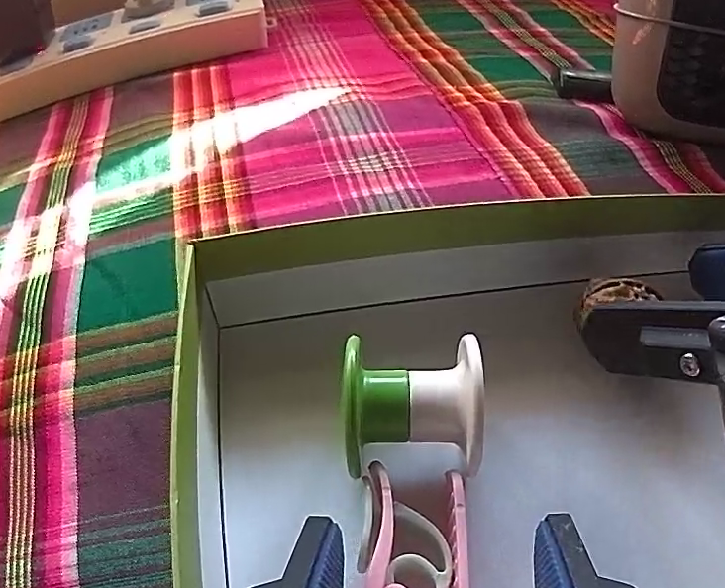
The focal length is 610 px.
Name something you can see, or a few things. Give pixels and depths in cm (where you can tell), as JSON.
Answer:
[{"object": "pink clip", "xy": [417, 587], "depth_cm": 11.4}, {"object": "walnut", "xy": [610, 293]}, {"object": "shallow green-edged box", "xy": [184, 399], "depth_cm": 13.1}]

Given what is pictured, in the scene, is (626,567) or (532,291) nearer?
(626,567)

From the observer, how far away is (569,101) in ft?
0.950

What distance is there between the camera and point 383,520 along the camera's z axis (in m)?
0.122

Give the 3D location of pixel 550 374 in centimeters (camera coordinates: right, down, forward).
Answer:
(5.3, 2.2, 16.7)

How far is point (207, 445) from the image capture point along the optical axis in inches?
5.63

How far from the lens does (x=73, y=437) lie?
0.160 meters

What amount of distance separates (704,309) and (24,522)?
18.0 cm

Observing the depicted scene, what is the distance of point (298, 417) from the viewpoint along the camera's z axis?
16.0cm

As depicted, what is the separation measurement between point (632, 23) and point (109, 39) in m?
0.276

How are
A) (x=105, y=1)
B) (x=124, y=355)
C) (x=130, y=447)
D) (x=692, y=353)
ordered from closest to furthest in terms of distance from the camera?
(x=692, y=353) < (x=130, y=447) < (x=124, y=355) < (x=105, y=1)

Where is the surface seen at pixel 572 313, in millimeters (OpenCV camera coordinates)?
(65, 5, 182)

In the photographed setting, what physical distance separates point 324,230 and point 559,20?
1.026 feet

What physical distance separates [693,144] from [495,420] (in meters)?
0.191

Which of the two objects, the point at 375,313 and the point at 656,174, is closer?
the point at 375,313

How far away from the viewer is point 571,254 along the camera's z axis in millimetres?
182

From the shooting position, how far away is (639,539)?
131 mm

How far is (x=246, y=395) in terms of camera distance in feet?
0.543
